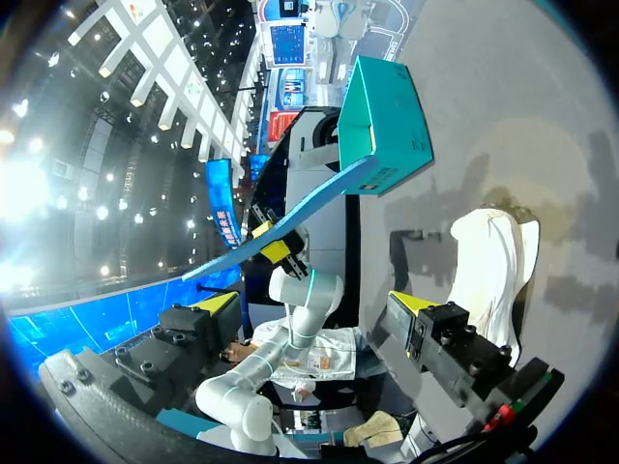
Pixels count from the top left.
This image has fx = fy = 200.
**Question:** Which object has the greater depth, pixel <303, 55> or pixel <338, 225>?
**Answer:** Pixel <303, 55>

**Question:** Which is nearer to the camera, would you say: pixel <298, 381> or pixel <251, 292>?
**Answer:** Pixel <298, 381>

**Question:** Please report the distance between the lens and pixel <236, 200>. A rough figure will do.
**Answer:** 6.3 m

